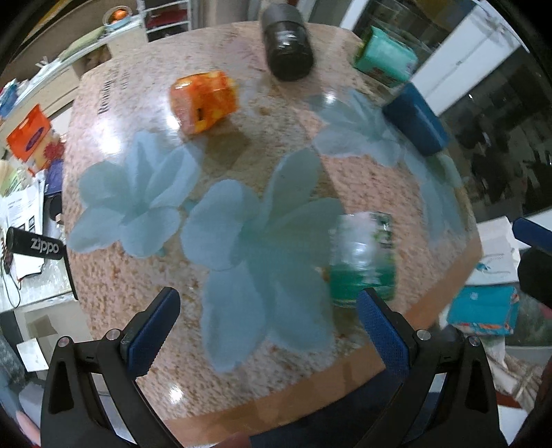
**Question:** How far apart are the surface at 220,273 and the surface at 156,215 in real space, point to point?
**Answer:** 3.5 in.

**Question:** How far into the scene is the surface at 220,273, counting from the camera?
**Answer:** 7.7 in.

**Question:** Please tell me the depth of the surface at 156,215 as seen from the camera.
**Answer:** 7.6 in.

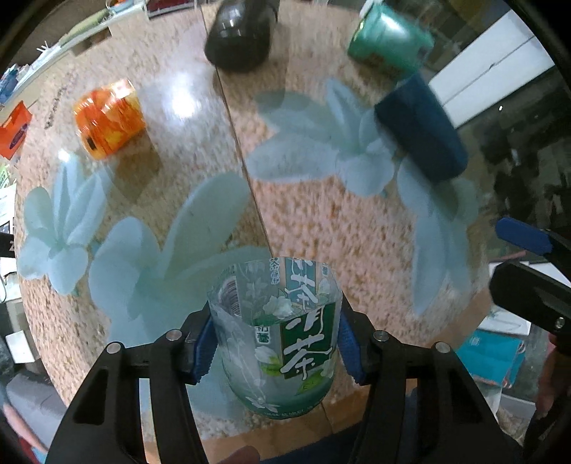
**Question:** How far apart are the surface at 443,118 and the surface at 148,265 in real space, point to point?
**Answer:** 12.5 in.

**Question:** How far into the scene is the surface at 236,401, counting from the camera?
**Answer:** 6.1 in.

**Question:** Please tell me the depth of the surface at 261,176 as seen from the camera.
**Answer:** 7.1 in.

